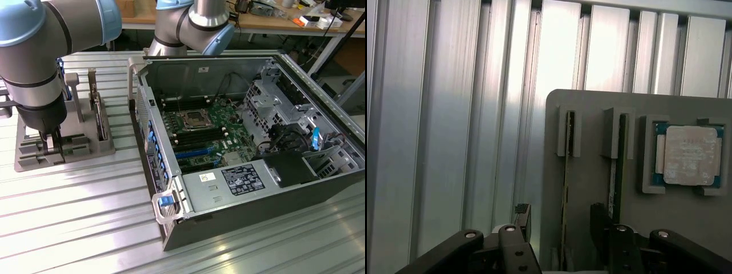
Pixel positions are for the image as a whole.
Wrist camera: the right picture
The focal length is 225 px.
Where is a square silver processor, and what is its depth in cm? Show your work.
Pixel: (691, 155)
Endpoints: (690, 185), (694, 126)
Apparent span = √((694 - 690)² + (185 - 126)²) = 59 px
Actual span ≈ 4.3 cm
Depth = focal length · actual span / apparent span = 225 · 4.3 / 59 = 16.4 cm
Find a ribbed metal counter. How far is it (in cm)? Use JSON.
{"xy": [453, 143], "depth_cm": 17.8}
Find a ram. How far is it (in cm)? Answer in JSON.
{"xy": [566, 194], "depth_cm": 16.7}
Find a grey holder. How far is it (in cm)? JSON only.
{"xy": [589, 170], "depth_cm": 17.3}
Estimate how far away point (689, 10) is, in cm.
18.2
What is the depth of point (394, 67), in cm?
17.6
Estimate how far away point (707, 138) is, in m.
0.162
